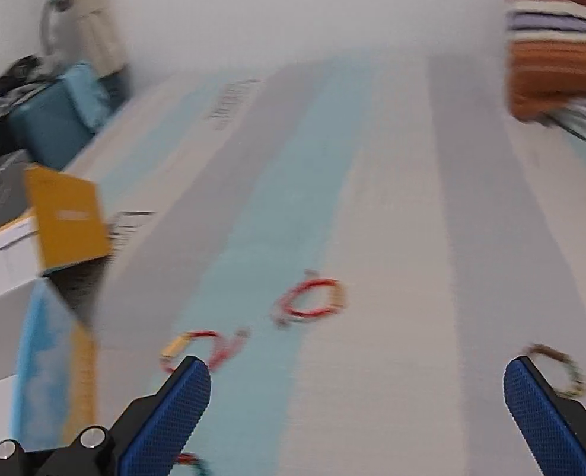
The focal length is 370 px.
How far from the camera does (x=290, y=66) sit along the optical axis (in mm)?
1042

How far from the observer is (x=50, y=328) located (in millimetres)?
303

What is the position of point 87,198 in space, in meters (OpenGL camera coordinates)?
(-0.315, 0.062, -0.491)

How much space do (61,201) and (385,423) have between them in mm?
445

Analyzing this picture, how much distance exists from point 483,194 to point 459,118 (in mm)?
280

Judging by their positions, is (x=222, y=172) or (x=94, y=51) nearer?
(x=222, y=172)

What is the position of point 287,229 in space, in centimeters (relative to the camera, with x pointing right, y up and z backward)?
(-0.8, 1.1, -49.3)

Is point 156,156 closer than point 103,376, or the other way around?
point 103,376

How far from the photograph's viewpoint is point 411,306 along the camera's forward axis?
349 mm

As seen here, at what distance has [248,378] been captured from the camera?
32.3 centimetres

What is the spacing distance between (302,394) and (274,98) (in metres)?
0.78

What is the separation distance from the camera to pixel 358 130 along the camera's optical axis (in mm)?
696

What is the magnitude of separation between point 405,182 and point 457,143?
17.0 centimetres

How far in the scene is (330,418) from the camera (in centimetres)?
27.5

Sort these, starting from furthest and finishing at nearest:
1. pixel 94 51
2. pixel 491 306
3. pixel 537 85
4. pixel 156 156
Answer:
pixel 94 51
pixel 156 156
pixel 537 85
pixel 491 306

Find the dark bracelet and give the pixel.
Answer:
(558, 369)

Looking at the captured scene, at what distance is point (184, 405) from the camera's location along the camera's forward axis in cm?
9.4

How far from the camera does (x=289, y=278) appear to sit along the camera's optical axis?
0.42 meters
